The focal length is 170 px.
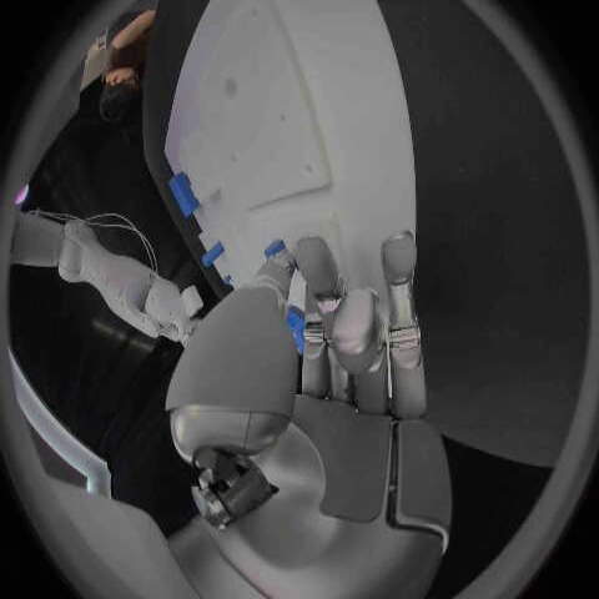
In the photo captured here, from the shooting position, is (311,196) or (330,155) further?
(311,196)

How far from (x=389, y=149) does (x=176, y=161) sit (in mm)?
329

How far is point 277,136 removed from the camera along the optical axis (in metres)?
0.093

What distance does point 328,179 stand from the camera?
9.4 cm

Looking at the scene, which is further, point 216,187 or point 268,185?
point 216,187

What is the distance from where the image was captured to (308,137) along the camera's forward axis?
0.273 feet

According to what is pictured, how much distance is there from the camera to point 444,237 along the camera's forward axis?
2.95 inches

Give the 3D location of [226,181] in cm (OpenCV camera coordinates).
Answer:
(-8.1, -10.2, 15.5)

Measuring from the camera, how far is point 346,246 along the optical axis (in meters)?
0.119

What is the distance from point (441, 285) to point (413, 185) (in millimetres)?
58

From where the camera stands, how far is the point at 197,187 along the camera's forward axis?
0.193m

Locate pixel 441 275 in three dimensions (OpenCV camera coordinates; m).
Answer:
(0.091, -0.013, 0.088)

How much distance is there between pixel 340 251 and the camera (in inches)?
4.64

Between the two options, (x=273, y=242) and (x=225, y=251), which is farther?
(x=225, y=251)

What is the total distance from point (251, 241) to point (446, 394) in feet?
0.916

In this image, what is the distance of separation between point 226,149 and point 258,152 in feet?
0.149

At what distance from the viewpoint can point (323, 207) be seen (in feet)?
0.370

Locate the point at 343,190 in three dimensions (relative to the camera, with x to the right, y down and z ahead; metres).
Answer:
(0.027, -0.056, 0.097)

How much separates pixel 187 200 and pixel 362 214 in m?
0.267

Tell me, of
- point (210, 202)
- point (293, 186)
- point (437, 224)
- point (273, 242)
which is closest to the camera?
point (437, 224)

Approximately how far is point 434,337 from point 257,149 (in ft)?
0.623

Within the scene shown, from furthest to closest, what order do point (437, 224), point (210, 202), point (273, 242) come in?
1. point (210, 202)
2. point (273, 242)
3. point (437, 224)

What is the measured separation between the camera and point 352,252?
11.9 cm
